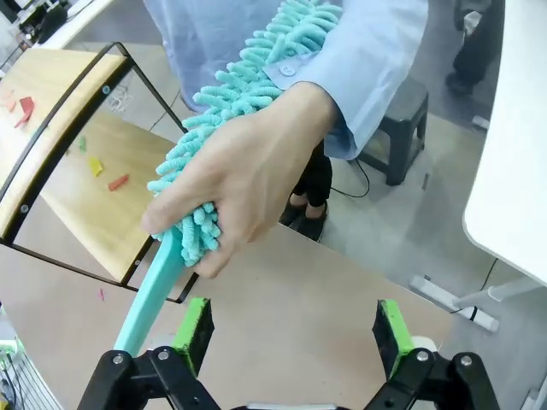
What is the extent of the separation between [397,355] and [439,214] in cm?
123.7

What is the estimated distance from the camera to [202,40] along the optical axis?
422 mm

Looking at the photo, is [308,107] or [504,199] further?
[504,199]

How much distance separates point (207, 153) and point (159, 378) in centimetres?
12.7

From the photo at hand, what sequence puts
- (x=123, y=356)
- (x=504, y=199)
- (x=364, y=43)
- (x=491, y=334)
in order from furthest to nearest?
(x=491, y=334) > (x=504, y=199) > (x=364, y=43) > (x=123, y=356)

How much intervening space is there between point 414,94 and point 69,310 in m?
1.226

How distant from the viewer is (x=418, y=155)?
127.1 centimetres

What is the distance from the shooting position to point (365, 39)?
21.7cm

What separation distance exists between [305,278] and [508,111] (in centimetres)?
47.0

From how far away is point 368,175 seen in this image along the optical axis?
1318mm

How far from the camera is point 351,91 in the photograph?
215 mm

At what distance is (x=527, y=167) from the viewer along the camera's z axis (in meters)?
0.376

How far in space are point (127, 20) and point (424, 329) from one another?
8.490 ft

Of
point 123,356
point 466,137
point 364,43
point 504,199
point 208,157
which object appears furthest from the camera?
point 466,137

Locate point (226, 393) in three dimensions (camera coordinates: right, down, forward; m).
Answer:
(-0.063, 0.285, 0.440)

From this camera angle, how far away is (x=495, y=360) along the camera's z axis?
87.0cm

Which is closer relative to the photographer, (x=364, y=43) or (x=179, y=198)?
(x=179, y=198)

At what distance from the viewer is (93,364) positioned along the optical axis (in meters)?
0.560

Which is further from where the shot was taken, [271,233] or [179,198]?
[271,233]

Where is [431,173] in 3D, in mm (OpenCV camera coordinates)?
(714, -177, 1220)

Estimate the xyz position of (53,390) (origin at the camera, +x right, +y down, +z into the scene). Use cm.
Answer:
(-55.3, 45.7, 57.6)

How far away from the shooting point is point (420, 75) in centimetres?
146.3

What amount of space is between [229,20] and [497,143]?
0.462 m
